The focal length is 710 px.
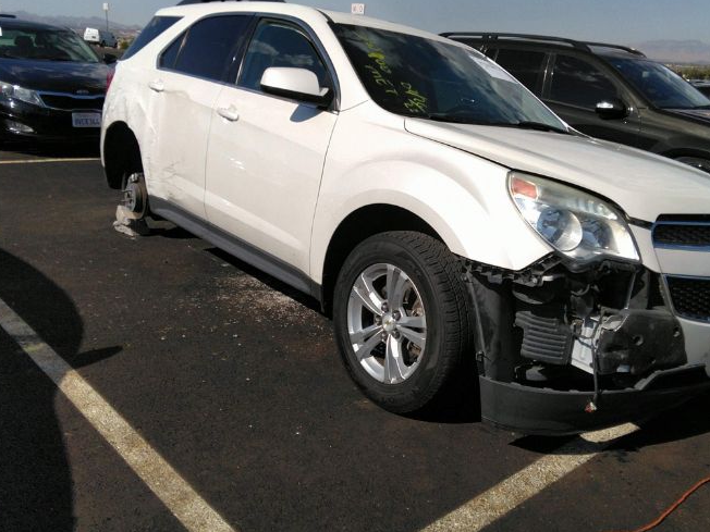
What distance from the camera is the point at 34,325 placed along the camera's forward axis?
4036mm

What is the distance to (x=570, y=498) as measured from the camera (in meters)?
2.74

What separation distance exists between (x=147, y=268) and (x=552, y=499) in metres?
3.44

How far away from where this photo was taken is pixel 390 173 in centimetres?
316

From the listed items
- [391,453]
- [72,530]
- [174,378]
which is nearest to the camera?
[72,530]

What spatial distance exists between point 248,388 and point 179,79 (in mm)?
2370

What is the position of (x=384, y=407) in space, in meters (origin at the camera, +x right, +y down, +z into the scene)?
(0.14, 0.64, 3.22)

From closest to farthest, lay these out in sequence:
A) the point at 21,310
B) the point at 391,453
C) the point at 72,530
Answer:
the point at 72,530 → the point at 391,453 → the point at 21,310

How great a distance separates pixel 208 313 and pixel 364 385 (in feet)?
4.71

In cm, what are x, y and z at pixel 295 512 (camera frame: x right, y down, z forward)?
(-21, 89, 258)

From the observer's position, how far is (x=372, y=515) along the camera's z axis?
259 cm

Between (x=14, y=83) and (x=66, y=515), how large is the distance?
309 inches

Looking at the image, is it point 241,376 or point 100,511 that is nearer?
point 100,511

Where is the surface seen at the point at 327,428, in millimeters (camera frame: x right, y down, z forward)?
(-121, 715, 3153)

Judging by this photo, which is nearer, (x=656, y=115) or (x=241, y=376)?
(x=241, y=376)

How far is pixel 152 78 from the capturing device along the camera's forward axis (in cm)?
510

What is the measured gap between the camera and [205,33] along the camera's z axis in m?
4.81

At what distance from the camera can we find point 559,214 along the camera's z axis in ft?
8.88

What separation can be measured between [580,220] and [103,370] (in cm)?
237

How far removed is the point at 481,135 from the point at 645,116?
15.1 feet

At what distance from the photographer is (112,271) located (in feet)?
16.6

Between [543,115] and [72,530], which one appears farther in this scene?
[543,115]

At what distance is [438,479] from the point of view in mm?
2826
